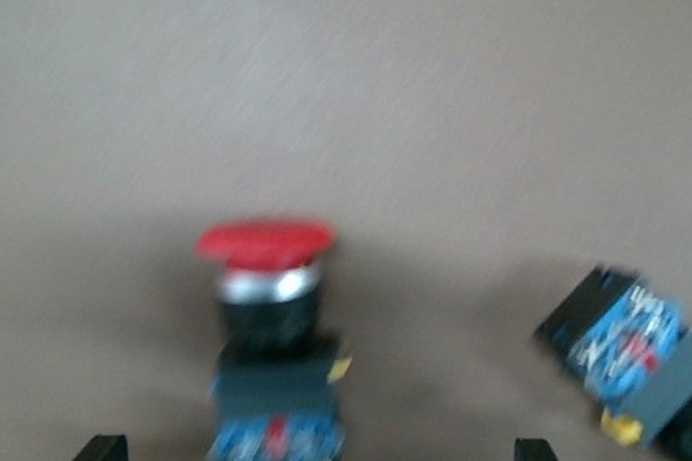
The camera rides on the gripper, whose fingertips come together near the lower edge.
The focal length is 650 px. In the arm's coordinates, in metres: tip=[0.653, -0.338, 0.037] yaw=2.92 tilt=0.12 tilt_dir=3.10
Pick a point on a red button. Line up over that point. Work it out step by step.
Red button: pixel (268, 357)
Going straight down, the gripper lands at: (319, 424)
Gap right in the picture: about -0.014 m
Gap up in the picture: about 0.017 m
Picture right, in the arm's axes = (cos(yaw), sin(yaw)) = (cos(2.92), sin(2.92)) = (-0.976, 0.220)
Picture up, in the arm's axes = (-sin(yaw), cos(yaw)) = (-0.220, -0.976)
Move = gap right * picture right + gap up * picture up = -0.014 * (-0.976, 0.220) + 0.017 * (-0.220, -0.976) = (0.010, -0.020) m
Goal = tip + move = (0.653, -0.338) + (0.010, -0.020) = (0.663, -0.358) m
Distance to move = sqrt(0.010^2 + (-0.020)^2) = 0.022 m
Lined up to begin with (within 0.02 m)? 0.022 >= 0.02, so no
